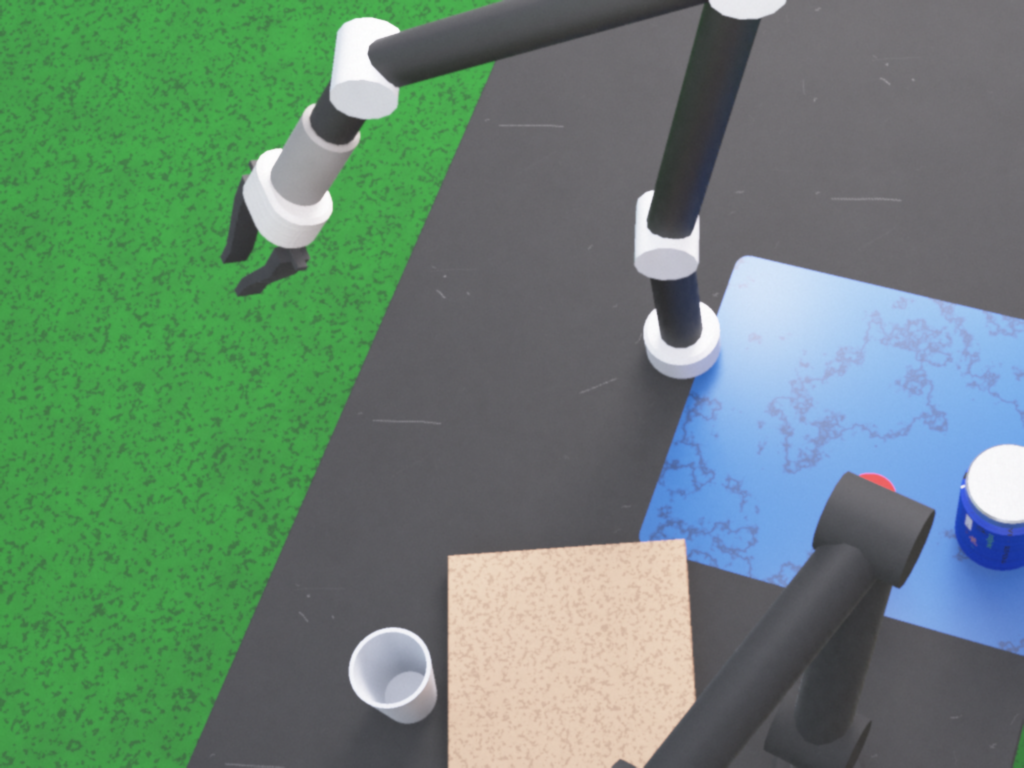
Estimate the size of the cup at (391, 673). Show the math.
Actual span ~ 7.9 cm
Edges: (382, 630), (401, 722)
Span in the image = sqrt((401 - 382)**2 + (722 - 630)**2) = 94 px
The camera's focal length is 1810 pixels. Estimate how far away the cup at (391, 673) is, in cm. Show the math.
Distance = focal length * actual span / span in the image = 1810 * 7.9 / 94 = 152.1 cm
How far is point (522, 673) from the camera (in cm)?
152.8
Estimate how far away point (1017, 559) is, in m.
1.50
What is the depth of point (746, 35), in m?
1.22
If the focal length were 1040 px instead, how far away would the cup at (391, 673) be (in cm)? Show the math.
Distance = focal length * actual span / span in the image = 1040 * 7.9 / 94 = 87.4 cm
